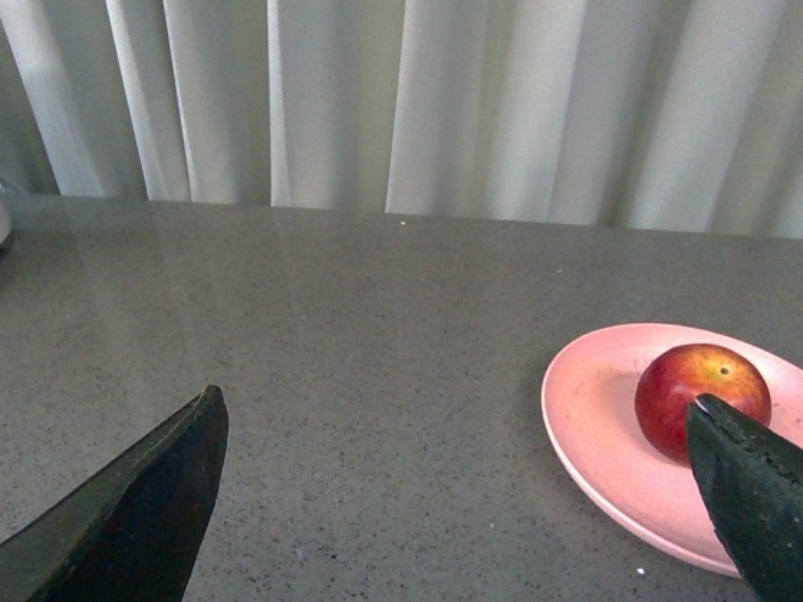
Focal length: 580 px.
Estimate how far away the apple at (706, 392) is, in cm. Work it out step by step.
Real span ≈ 8.0 cm
Endpoints: (641, 426), (756, 367)
Span in the image = √((756 − 641)² + (426 − 367)²) = 129 px
Depth = focal length × real span / span in the image = 580 × 8.0 / 129 = 36.0 cm
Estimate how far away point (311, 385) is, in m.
0.457
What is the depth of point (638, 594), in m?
0.315
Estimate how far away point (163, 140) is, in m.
0.712
